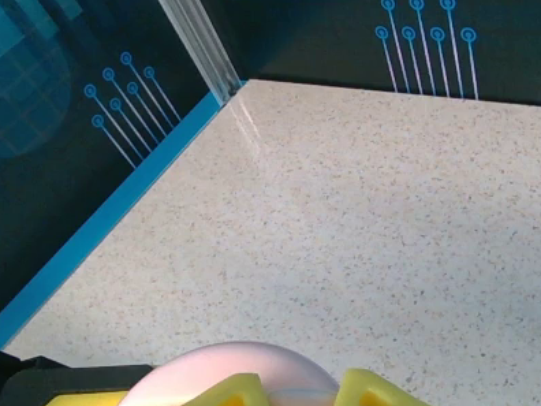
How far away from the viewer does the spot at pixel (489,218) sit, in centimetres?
50.8
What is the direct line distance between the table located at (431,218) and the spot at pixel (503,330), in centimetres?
14.2
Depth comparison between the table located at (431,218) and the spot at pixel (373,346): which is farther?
table located at (431,218)
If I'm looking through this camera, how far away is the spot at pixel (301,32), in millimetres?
734
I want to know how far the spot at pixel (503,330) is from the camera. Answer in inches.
16.9
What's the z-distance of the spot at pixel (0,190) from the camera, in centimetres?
69.4
